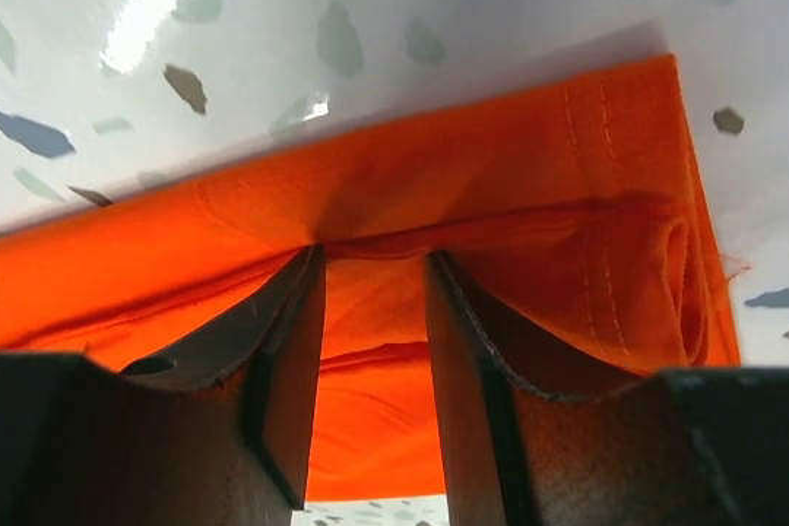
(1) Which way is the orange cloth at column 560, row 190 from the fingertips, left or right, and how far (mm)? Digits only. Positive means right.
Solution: 41
